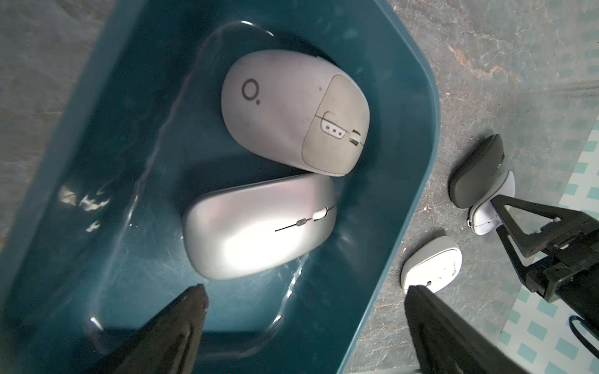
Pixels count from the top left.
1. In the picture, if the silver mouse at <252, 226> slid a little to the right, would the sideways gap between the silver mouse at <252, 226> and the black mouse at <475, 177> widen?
no
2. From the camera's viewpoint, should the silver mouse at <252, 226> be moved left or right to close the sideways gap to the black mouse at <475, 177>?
right
